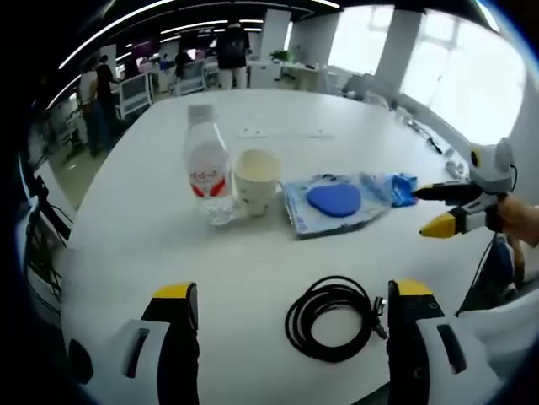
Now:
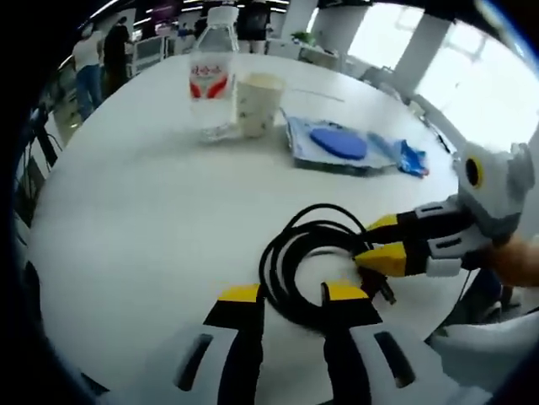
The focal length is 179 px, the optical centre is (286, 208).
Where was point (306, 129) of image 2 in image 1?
[302, 193]
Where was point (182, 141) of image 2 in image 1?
[194, 227]
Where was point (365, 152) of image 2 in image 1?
[360, 201]
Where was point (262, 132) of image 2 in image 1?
[265, 210]
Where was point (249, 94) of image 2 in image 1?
[248, 186]
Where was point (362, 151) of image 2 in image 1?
[357, 203]
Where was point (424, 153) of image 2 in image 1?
[415, 178]
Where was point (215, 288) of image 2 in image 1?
[256, 351]
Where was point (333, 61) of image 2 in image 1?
[315, 75]
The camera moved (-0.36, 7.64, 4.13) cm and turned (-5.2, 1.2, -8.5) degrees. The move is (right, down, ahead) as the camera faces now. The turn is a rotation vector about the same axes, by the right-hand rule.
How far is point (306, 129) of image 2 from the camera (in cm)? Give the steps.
In image 1: (302, 193)
Lens distortion: too large to triangulate
Depth ≈ 26.6 cm
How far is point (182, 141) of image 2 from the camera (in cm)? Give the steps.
In image 1: (194, 227)
Lens distortion: too large to triangulate
Depth ≈ 20.2 cm
